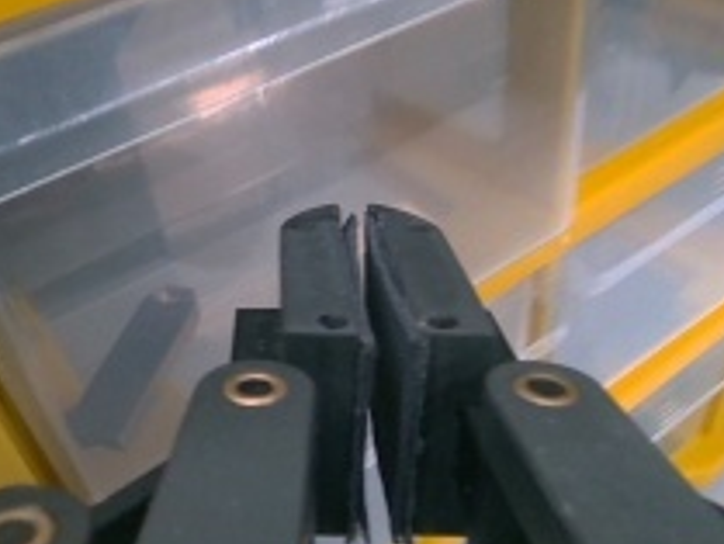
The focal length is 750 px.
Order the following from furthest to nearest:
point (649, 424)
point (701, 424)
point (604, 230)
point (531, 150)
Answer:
point (701, 424) > point (649, 424) > point (604, 230) > point (531, 150)

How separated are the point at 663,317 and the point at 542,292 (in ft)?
0.282

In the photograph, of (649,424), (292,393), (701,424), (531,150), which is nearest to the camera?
(292,393)

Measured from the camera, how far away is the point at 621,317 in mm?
231

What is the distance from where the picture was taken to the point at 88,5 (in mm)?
75

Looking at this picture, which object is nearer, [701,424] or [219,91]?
[219,91]

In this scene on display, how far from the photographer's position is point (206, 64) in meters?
0.087

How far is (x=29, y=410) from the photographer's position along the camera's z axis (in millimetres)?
85

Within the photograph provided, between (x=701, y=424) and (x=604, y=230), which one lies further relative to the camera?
(x=701, y=424)

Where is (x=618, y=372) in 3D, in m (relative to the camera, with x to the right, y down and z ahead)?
(0.080, 0.031, 0.250)

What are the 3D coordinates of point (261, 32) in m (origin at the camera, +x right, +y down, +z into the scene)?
(-0.012, -0.029, 0.090)

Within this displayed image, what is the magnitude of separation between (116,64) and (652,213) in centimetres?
15.2

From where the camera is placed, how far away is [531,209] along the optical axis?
0.167 metres

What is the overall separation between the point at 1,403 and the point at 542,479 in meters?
0.070

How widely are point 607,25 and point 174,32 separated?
4.09 inches

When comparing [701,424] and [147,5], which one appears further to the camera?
[701,424]

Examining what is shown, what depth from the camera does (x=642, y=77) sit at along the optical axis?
0.570ft

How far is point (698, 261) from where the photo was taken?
0.245 metres

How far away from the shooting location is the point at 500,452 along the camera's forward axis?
0.073 metres

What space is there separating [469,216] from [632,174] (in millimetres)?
53

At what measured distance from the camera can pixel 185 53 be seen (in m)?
0.084

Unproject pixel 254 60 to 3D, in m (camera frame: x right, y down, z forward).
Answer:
(-0.013, -0.026, 0.091)

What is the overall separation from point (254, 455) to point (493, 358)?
0.031 metres
